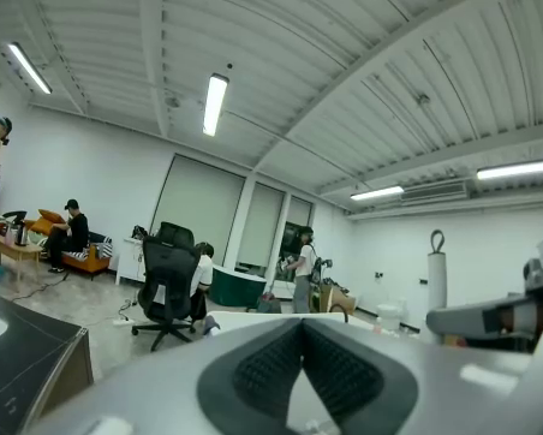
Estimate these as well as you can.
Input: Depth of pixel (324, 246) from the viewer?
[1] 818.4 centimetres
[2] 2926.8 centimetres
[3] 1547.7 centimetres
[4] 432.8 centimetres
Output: 4
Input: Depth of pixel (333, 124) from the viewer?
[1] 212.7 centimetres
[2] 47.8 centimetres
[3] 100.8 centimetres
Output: 1
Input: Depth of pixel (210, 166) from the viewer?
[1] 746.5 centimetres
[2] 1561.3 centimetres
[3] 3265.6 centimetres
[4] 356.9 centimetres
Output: 4
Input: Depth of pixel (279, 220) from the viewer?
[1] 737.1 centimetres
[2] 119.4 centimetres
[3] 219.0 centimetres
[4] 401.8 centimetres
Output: 4
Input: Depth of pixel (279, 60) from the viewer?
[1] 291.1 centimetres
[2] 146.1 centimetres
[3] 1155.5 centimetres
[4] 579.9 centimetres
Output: 2
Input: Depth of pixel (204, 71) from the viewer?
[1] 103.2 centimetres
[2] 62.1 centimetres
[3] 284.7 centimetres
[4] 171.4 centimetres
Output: 4
